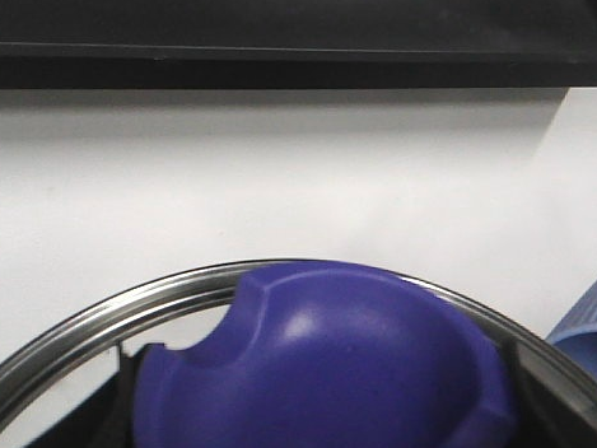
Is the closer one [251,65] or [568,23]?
[251,65]

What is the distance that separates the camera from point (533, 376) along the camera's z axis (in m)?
0.100

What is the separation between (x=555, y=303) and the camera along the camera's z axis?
54.0cm

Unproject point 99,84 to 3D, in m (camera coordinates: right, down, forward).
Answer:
(-0.095, -0.067, 0.307)

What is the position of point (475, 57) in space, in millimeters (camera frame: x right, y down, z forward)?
(103, -97, 360)

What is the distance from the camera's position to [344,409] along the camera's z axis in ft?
0.352

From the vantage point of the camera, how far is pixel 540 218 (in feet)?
1.625

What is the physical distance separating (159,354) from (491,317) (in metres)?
0.109

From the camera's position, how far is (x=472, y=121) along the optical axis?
44.5cm

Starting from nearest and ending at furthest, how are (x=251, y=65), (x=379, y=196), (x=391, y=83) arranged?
(x=251, y=65), (x=391, y=83), (x=379, y=196)

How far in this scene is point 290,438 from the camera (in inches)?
4.04

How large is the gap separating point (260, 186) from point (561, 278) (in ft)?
0.932

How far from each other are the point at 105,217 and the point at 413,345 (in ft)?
1.028

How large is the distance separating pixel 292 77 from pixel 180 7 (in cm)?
6.6

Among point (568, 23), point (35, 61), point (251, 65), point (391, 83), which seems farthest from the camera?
point (568, 23)

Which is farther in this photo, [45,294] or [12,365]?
[45,294]

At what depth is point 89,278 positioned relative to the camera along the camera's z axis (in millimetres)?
404

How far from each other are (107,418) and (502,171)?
1.376 feet

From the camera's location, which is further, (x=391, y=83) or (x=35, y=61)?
(x=391, y=83)

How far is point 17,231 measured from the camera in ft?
1.249

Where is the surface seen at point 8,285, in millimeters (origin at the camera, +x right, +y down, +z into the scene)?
(-174, 37, 391)

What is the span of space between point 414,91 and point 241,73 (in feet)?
0.494

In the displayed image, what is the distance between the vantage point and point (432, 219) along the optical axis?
465mm
